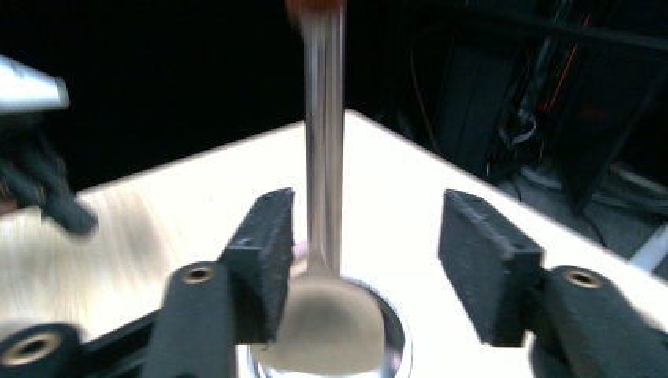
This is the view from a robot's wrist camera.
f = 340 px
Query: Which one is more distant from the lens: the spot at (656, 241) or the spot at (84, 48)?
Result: The spot at (656, 241), it's more distant.
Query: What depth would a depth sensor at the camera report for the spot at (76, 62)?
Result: Depth: 0.924 metres.
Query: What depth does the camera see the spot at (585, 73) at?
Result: Its depth is about 1.504 metres.
